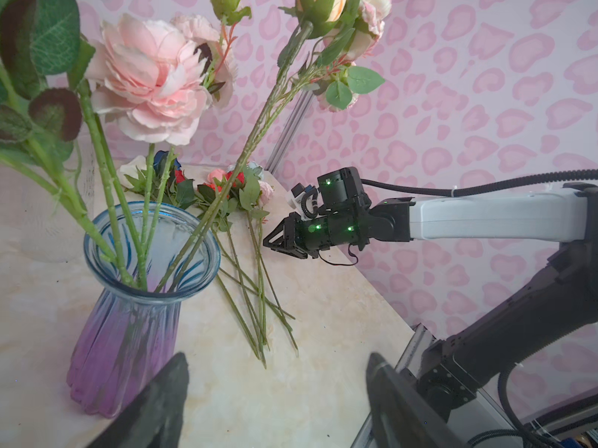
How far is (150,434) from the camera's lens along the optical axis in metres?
0.064

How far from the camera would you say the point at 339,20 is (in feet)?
0.751

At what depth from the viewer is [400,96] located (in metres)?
0.755

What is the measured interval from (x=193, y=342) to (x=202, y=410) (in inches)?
3.42

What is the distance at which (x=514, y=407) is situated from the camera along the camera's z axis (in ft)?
2.222

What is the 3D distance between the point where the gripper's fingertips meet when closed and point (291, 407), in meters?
0.364

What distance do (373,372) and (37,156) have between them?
173 mm

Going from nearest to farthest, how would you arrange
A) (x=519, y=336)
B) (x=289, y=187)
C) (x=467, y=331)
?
(x=519, y=336), (x=467, y=331), (x=289, y=187)

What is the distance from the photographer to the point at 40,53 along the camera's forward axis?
0.317ft

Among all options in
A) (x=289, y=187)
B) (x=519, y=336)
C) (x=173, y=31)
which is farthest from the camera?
(x=289, y=187)

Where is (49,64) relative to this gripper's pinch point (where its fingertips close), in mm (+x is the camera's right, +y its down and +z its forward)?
(-100, -117, 7)

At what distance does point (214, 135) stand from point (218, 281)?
1.532ft

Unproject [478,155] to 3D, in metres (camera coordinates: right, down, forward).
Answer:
(0.443, -0.160, 0.676)

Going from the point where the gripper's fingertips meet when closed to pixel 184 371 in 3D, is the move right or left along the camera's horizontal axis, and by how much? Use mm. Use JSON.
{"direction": "left", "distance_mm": 32}

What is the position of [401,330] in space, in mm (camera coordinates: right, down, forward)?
(269, 265, 701)

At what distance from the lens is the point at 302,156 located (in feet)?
3.151

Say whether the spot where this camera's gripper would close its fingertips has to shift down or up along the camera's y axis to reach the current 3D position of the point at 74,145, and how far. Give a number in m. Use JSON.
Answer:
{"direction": "up", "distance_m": 0.090}

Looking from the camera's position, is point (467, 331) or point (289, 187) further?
point (289, 187)

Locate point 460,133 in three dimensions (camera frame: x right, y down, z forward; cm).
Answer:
(41.0, -21.8, 69.1)

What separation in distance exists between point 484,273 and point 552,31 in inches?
20.12

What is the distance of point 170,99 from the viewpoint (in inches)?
5.69

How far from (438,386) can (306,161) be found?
73.3 cm

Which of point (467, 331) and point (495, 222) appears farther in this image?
point (467, 331)

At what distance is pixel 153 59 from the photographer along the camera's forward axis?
0.135 metres

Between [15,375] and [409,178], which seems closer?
[15,375]

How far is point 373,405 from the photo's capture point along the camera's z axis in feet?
0.297

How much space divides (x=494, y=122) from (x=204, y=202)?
720 millimetres
